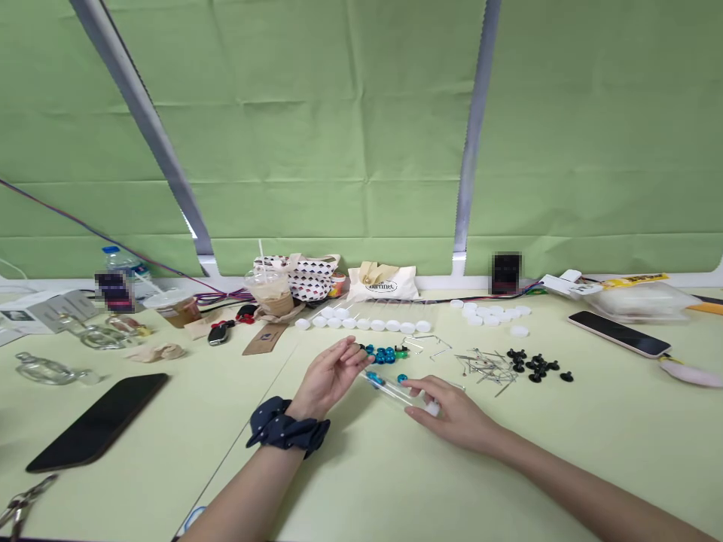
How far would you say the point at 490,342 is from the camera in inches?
18.84

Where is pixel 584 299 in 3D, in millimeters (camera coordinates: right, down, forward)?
(597, 101, 563)

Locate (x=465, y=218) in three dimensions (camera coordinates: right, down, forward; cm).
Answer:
(29.7, -19.8, 64.8)

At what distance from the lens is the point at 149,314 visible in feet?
2.26

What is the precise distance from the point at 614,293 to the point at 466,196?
0.48 meters

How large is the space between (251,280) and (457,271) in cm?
53.6

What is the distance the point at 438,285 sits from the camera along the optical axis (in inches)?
26.47

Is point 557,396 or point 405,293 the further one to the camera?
point 405,293

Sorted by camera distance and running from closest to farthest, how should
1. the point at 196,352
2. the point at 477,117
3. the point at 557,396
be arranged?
the point at 557,396
the point at 477,117
the point at 196,352

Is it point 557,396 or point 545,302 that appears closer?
point 557,396

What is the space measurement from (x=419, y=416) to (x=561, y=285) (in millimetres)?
571

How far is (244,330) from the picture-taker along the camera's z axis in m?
0.64

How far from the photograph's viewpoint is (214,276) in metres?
0.84

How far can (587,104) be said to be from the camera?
0.41 meters

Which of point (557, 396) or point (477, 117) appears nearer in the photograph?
point (557, 396)

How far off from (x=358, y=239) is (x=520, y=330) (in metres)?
0.51

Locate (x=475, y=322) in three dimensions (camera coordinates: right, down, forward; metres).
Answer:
(0.277, 0.165, 0.546)

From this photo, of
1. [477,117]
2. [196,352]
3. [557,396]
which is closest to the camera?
[557,396]

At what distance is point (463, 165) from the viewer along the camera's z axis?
0.57 meters

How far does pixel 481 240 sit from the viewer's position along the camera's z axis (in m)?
0.62

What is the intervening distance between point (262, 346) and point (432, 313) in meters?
0.41

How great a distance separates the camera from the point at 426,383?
0.33 m

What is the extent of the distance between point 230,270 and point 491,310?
2.501 feet
